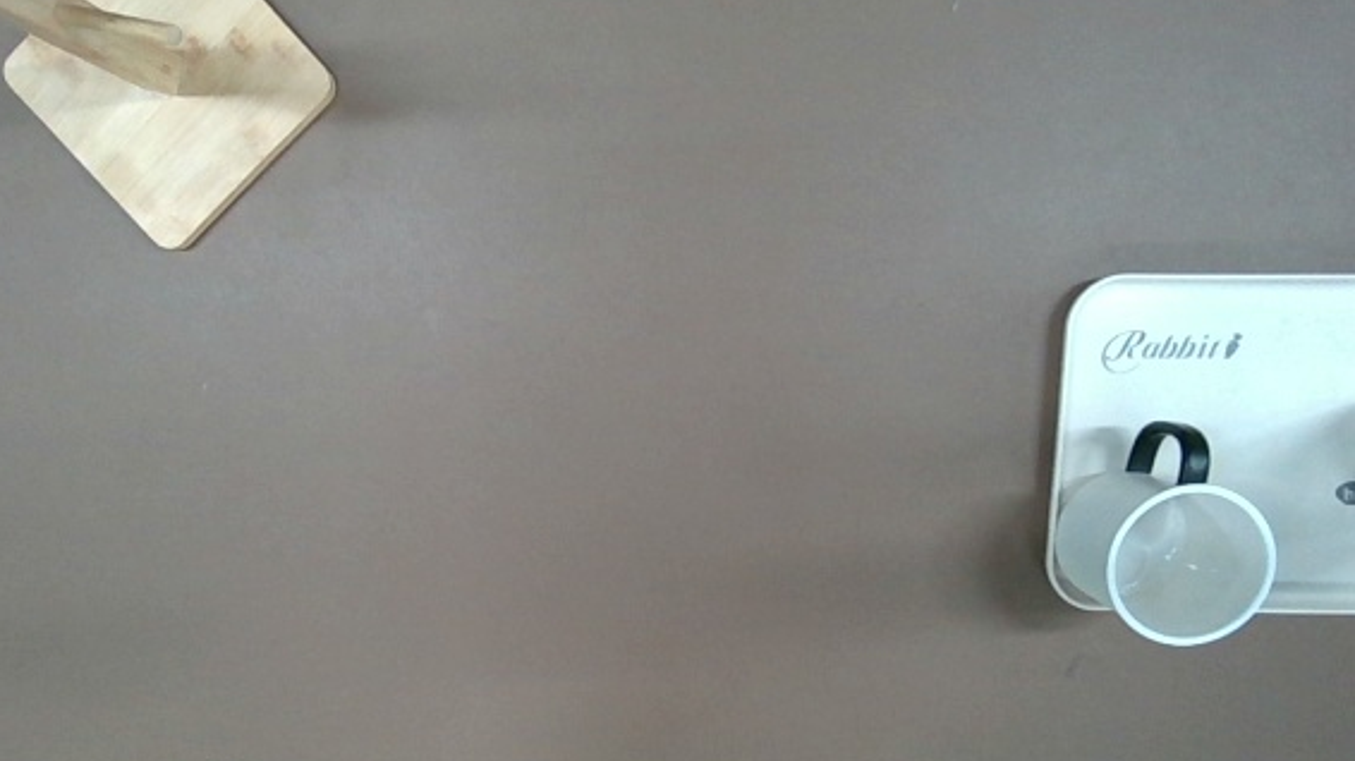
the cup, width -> 9.6 cm.
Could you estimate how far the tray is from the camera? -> 59.6 cm.
